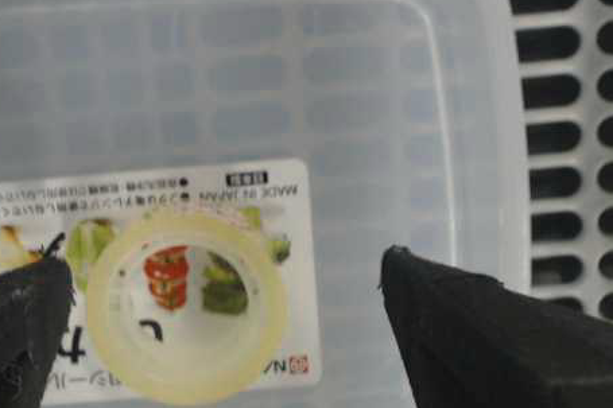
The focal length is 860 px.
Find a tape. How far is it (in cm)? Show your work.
Location: (210, 354)
Edges: (86, 307), (286, 307)
Size in the image = 286 - 86 = 200 px
Physical size: about 4.3 cm
Distance = focal length * physical size / size in the image = 860 * 4.3 / 200 = 18.5 cm
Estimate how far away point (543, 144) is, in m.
0.263
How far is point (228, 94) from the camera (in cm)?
18.2
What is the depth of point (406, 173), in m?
0.186
